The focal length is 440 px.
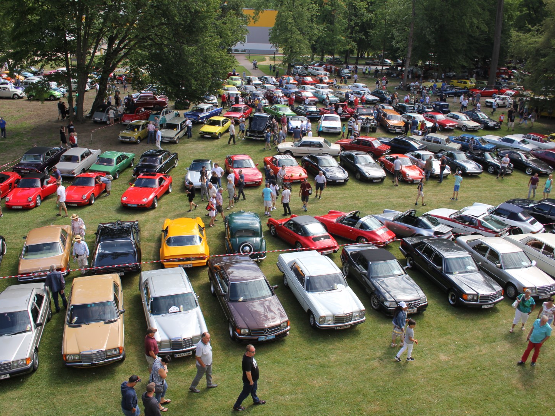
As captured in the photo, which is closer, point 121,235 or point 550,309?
point 550,309

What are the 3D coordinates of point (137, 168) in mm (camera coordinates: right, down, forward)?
(-7392, -2091, 23256)

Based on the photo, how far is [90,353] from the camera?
33.4 feet

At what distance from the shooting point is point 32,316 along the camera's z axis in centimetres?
1107

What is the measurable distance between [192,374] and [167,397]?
89cm

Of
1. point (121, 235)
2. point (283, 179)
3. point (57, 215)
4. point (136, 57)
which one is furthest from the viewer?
point (136, 57)

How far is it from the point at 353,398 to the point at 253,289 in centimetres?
400

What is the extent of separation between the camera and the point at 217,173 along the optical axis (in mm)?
21956

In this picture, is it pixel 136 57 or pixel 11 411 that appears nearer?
pixel 11 411

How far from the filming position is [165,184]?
21708mm

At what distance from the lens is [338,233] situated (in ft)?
59.6

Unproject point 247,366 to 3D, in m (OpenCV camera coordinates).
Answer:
(-0.61, 3.17, 8.79)

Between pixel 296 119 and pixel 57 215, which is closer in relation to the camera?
pixel 57 215

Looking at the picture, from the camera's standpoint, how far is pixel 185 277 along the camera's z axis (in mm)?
12862

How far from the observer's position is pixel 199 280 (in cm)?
1473

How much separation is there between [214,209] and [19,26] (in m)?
22.2

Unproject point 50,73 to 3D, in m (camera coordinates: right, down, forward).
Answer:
(-16.91, -10.03, 32.73)

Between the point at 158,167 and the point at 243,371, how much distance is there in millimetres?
16098

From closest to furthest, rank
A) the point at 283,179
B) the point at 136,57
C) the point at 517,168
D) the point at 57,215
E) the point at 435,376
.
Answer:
the point at 435,376 < the point at 57,215 < the point at 283,179 < the point at 517,168 < the point at 136,57

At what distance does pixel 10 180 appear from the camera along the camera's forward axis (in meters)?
21.0

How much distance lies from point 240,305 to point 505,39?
6547 cm

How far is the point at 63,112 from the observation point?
3492 cm

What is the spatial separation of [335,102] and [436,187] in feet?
67.5
